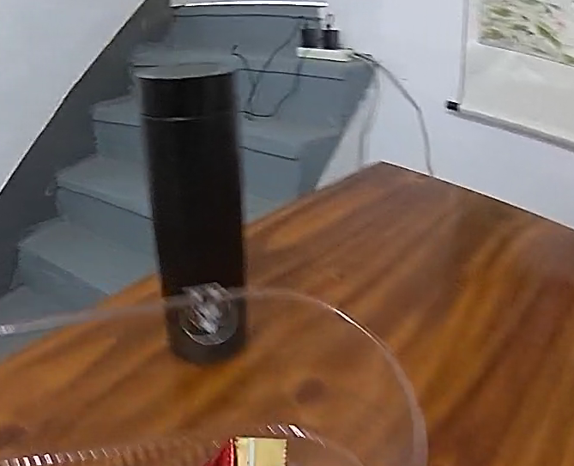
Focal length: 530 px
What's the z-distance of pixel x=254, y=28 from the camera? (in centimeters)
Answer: About 183.4 cm.
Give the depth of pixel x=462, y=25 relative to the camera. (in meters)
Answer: About 1.412 m.
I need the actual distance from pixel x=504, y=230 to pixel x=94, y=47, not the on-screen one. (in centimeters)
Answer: About 169.0 cm.
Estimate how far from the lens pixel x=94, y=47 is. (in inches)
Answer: About 71.5 in.
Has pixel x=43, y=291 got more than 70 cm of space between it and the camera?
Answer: Yes.
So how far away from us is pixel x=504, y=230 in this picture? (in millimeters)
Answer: About 615 mm.
